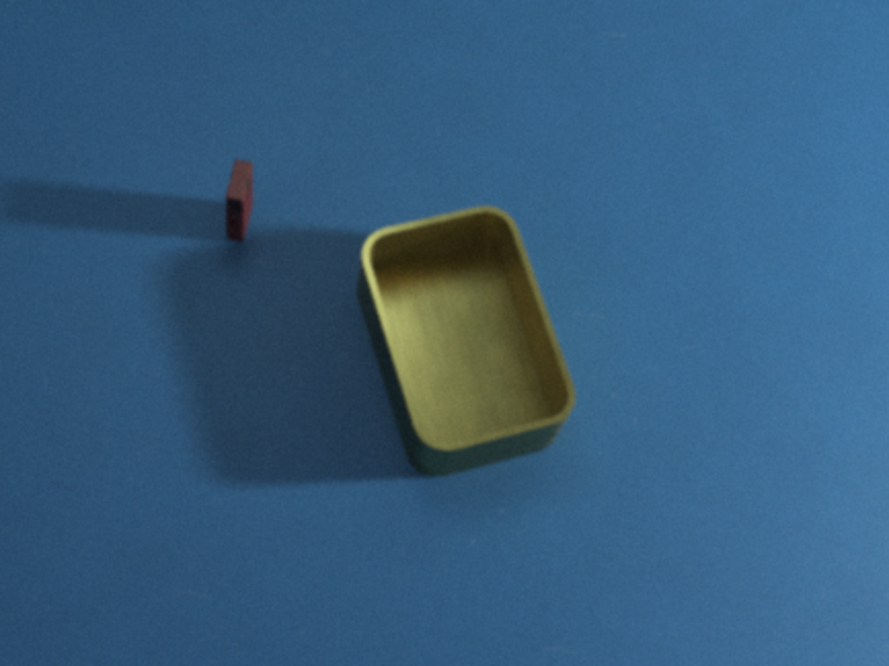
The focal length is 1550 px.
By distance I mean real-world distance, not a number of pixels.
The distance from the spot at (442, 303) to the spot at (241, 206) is 17.1 cm.
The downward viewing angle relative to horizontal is 67°.
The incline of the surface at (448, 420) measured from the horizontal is 0°.
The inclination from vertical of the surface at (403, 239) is 1°.
